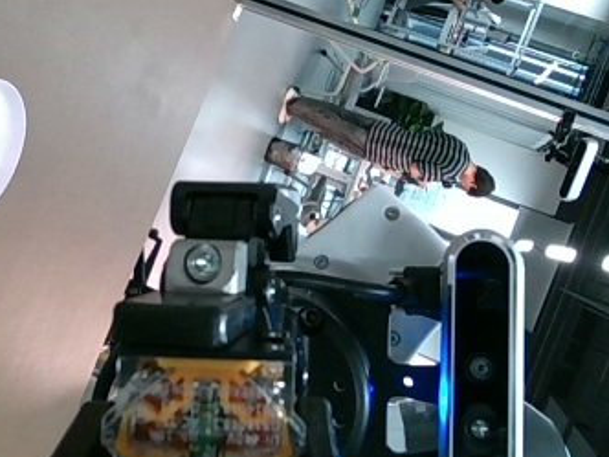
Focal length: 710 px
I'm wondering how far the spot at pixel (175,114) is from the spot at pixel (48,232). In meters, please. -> 0.43 meters
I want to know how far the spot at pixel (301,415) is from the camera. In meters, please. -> 0.16 meters
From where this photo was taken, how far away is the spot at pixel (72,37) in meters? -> 0.91 meters
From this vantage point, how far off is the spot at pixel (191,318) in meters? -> 0.14 meters
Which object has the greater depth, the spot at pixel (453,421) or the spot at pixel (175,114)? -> the spot at pixel (175,114)
